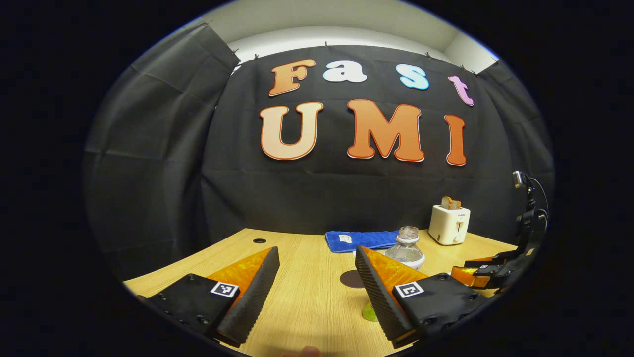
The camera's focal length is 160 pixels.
Guess how far the spot at pixel <222, 162> is from the lens.
Answer: 67.2cm
Guess how far the spot at pixel <254, 291> is from the lens.
Answer: 6.8cm
Guess how far the spot at pixel <225, 209> is from the lens.
Answer: 67.5cm
Guess how far the spot at pixel <395, 86> is from the lens.
Answer: 57.8cm
Guess how far the spot at pixel <319, 298> is from the lens.
Answer: 22.8cm
Guess how far the spot at pixel <315, 178> is from the lens.
Answer: 64.3cm
Need depth of the spot at pixel <215, 148> from the camera.
Answer: 67.4cm
Tell me the distance between the spot at pixel <225, 209> and the spot at pixel <319, 298>.
Answer: 64.5cm
